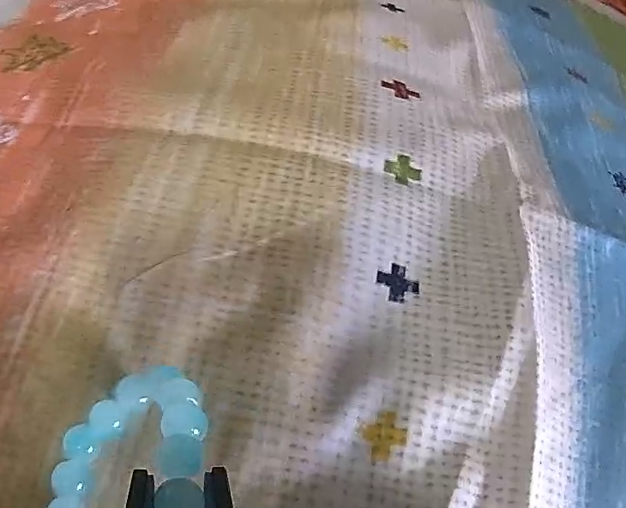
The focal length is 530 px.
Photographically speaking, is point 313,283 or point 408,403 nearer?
point 408,403

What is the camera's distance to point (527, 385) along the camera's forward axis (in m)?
0.171

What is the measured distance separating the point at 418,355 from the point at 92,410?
4.09 inches

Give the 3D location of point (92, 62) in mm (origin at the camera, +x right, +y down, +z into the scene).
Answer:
(-105, -103, 242)

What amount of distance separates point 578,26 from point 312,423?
0.463 meters

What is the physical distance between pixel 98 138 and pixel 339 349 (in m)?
0.133

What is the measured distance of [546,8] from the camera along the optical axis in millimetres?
425

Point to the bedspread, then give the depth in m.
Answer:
(275, 189), 0.202 m

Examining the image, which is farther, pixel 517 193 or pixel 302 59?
pixel 302 59

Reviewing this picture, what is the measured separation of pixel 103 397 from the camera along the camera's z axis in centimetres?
14.3

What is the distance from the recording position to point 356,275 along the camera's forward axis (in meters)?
0.185

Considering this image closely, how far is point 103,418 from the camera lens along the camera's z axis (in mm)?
134

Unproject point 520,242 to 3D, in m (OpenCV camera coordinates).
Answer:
(0.087, -0.008, 0.209)

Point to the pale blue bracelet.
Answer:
[125, 468]

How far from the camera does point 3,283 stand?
0.160m

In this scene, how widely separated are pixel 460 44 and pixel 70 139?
0.242 metres

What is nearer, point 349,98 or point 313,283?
point 313,283

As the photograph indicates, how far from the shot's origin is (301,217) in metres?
0.196

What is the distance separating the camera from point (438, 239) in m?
0.202
